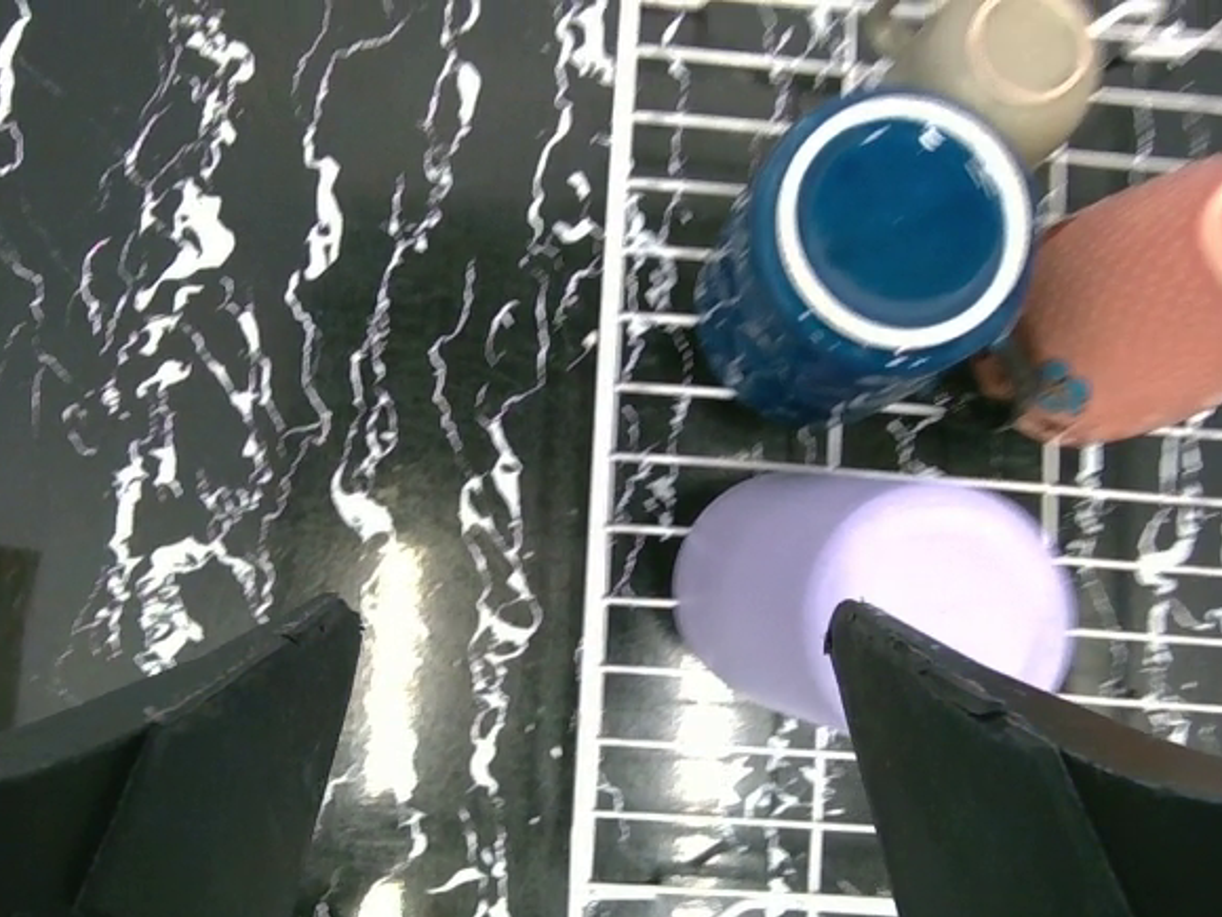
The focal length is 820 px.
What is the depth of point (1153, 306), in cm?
22.7
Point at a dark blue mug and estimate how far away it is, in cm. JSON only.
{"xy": [869, 268], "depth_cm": 22.5}
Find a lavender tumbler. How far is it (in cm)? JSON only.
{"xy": [953, 559], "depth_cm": 17.7}
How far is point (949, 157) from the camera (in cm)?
22.7
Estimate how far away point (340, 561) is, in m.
0.346
